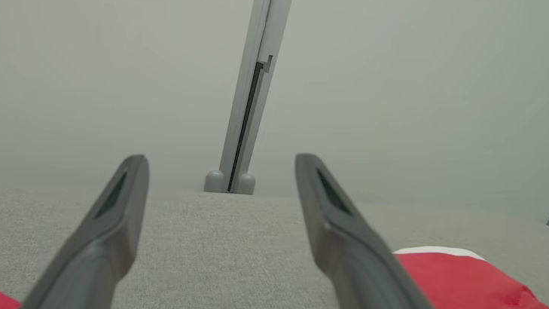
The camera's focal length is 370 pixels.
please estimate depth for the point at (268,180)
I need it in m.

0.823 m

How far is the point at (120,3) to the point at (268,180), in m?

0.462 m

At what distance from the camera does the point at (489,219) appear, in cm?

64.1 cm

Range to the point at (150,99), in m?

0.669 m

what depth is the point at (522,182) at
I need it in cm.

108.2 cm

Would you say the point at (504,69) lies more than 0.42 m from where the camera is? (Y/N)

Y

